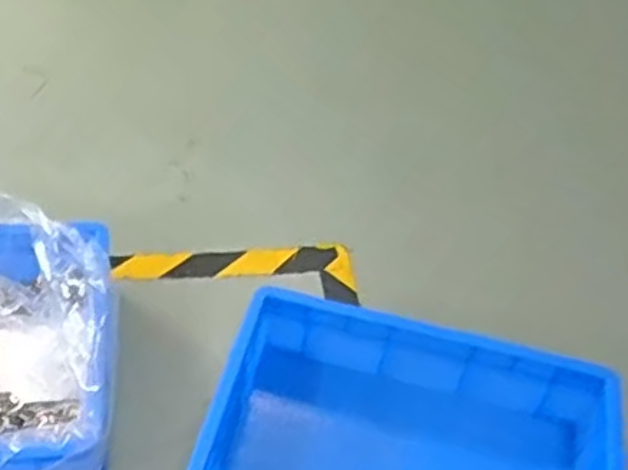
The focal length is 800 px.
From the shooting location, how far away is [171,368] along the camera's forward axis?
982 millimetres

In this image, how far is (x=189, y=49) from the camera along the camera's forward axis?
74.72 inches

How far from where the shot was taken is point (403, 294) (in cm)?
155.8

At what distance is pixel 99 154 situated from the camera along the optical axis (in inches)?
52.01

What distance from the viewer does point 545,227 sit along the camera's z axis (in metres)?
1.66

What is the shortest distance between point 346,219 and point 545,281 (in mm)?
488

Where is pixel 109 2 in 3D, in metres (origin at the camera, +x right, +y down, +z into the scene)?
(-0.470, -0.531, 1.842)

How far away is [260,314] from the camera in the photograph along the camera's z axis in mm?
901

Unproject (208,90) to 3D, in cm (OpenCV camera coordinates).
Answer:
(-25.7, -34.6, 194.6)

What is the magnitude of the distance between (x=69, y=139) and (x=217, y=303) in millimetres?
455

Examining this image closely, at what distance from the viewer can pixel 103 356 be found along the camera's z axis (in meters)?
0.80

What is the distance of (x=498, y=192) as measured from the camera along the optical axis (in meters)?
1.69

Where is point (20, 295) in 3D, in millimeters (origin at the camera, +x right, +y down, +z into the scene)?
(-335, 70, 902)

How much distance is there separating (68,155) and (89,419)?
657 mm

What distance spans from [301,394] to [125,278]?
0.28m

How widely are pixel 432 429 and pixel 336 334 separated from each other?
5.96 inches

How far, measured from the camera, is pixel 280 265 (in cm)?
109.0
